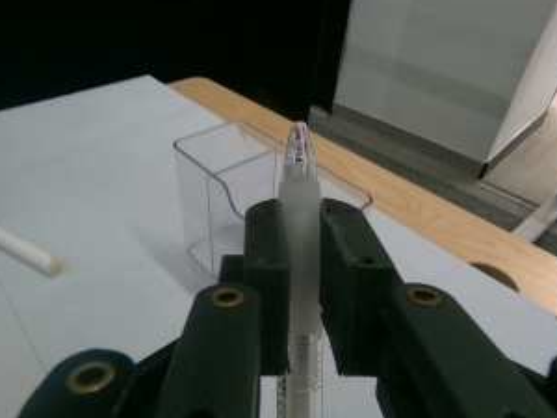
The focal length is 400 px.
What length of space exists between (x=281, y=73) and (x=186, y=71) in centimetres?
34.0

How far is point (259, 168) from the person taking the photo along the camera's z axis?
28.1 centimetres

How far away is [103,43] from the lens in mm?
1108

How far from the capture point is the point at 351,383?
25.1cm

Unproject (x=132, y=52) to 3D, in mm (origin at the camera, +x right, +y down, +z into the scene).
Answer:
(-436, -465, 1186)

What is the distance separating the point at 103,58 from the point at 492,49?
50.66 inches

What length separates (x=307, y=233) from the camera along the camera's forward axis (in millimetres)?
100

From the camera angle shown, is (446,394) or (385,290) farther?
(385,290)

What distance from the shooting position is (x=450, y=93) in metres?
1.59

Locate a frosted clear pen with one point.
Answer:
(299, 166)

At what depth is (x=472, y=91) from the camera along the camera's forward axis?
1.53 meters

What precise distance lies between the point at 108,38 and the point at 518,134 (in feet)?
5.54

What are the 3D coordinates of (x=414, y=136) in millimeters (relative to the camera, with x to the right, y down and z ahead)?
(587, -312, 1764)

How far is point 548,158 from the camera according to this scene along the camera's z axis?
1.80 m

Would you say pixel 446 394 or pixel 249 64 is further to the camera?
pixel 249 64

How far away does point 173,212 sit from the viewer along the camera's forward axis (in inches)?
14.55

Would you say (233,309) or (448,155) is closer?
(233,309)

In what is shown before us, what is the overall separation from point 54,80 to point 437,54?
133.2 cm
